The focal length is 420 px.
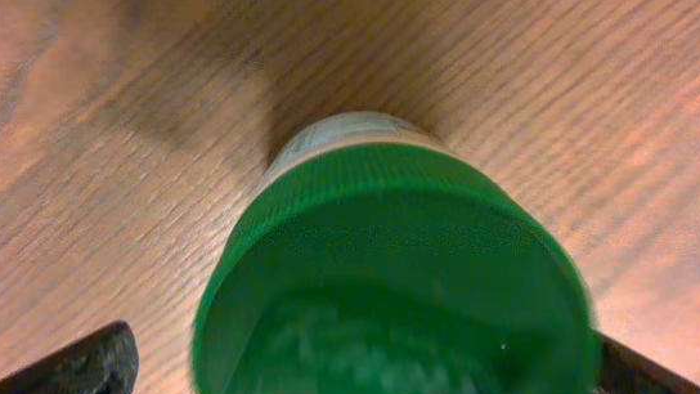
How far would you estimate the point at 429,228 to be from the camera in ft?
0.21

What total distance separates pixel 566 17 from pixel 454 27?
3.5cm

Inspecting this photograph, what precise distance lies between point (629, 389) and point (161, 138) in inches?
5.46

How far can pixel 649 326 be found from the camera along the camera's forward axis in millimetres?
166

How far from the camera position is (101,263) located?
149mm

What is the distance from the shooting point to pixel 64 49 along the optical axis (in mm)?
128

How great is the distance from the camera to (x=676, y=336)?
16.8cm

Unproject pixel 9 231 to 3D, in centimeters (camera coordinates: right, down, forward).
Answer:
(-12.1, 1.2, 14.4)

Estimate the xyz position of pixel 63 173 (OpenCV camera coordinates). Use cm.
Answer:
(-9.7, -0.8, 13.9)

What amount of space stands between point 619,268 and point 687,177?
0.129ft

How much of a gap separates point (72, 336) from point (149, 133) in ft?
0.29

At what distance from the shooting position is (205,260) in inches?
5.92

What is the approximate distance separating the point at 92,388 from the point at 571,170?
15.0 centimetres

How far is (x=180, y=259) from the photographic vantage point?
15.0cm

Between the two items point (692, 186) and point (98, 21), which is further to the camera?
point (692, 186)

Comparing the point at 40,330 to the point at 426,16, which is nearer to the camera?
the point at 426,16

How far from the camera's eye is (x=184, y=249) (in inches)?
5.85

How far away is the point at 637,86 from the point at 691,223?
5.7cm

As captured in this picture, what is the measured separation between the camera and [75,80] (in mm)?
130

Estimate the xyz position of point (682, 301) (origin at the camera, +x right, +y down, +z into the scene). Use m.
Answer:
(0.130, 0.041, 0.163)
